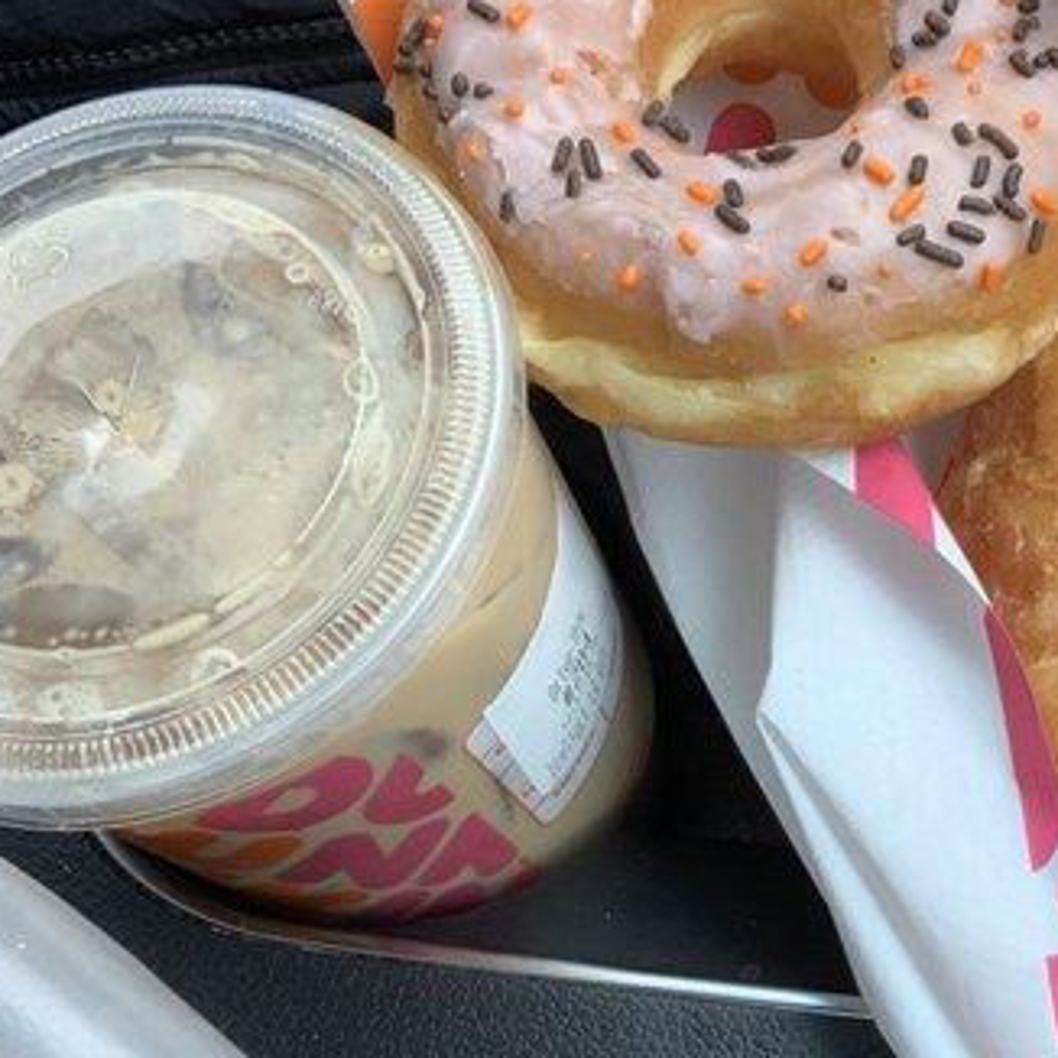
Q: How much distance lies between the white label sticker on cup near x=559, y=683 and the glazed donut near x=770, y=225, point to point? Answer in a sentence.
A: A string stretched from the white label sticker on cup near x=559, y=683 to the glazed donut near x=770, y=225 would measure 2.6 in.
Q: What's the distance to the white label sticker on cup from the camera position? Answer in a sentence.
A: From the lens, the white label sticker on cup is about 20.0 in away.
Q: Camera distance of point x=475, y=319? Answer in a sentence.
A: Point x=475, y=319 appears at a camera distance of 18.8 in.
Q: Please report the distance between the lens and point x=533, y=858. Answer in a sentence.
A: Along the camera's viewing axis, point x=533, y=858 is 21.1 in out.
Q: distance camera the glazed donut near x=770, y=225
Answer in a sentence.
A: The glazed donut near x=770, y=225 lies at roughly 20.0 in from the camera.
